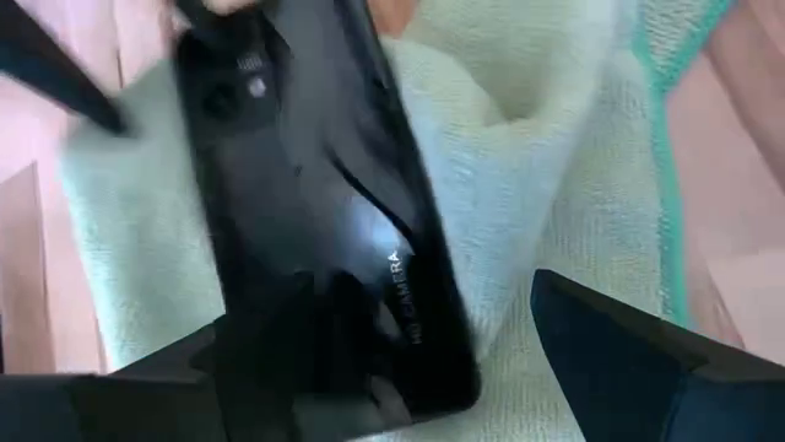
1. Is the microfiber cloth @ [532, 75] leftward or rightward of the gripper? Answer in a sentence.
Relative to the gripper, the microfiber cloth @ [532, 75] is on the right.
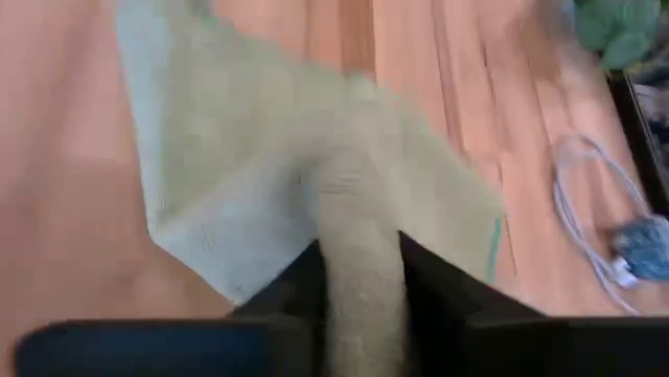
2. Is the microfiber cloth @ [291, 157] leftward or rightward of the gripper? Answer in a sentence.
Relative to the gripper, the microfiber cloth @ [291, 157] is on the left.
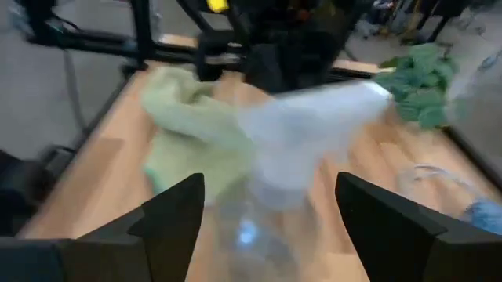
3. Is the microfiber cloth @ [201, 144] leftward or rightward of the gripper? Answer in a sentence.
Relative to the gripper, the microfiber cloth @ [201, 144] is on the left.
